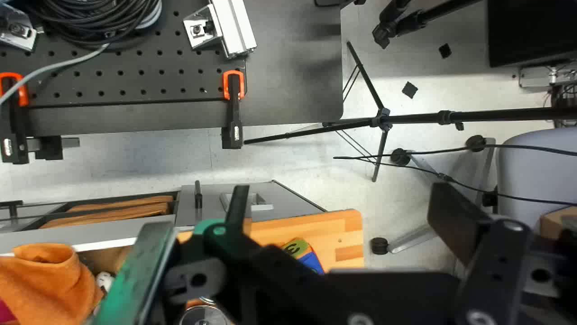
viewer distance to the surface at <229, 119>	62 centimeters
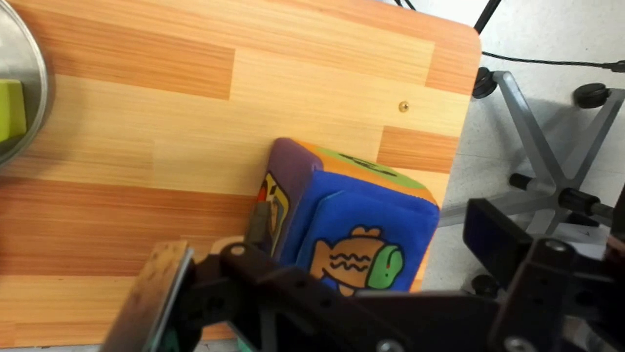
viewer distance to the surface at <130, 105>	21 centimeters
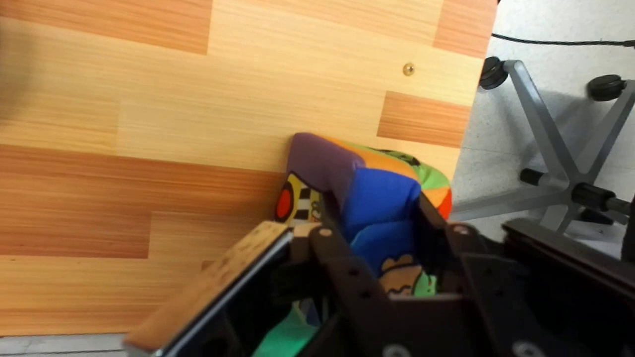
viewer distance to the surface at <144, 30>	19 centimeters
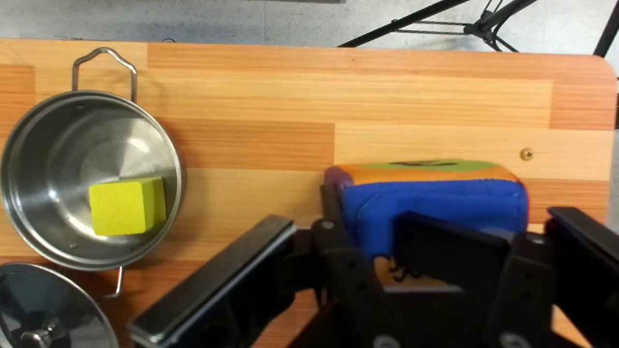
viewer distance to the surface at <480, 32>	73 centimeters
